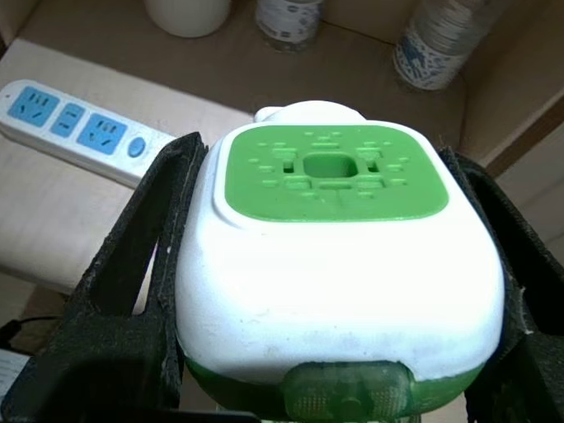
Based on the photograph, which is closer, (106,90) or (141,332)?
(141,332)

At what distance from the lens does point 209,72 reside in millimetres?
553

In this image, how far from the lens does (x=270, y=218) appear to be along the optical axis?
0.080 m

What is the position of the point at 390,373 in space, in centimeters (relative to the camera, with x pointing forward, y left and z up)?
(7.4, -1.5, -2.2)

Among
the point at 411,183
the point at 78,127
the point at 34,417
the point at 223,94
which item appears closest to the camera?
the point at 34,417

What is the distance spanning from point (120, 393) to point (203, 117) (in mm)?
483

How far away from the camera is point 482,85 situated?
0.554 m

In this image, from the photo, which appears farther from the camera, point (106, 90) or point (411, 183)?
point (106, 90)

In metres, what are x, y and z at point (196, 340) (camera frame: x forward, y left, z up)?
(0.077, 0.012, -0.018)

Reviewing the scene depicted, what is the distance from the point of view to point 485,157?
47.8 cm

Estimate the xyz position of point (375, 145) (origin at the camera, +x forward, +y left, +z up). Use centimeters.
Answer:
(9.6, -1.7, 1.2)

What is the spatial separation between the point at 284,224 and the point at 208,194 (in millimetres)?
16

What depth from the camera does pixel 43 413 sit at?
6.3 centimetres

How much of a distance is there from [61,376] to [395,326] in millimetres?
44

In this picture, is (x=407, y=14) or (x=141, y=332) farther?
(x=407, y=14)

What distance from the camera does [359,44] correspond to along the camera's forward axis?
601mm

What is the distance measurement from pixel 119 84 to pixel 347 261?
506 millimetres

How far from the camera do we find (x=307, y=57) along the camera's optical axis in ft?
1.909

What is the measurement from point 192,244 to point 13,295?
1214 millimetres

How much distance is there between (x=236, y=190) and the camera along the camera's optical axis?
0.280ft

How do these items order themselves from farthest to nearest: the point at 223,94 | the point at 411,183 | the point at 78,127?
the point at 223,94
the point at 78,127
the point at 411,183

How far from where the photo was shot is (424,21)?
49.8 centimetres
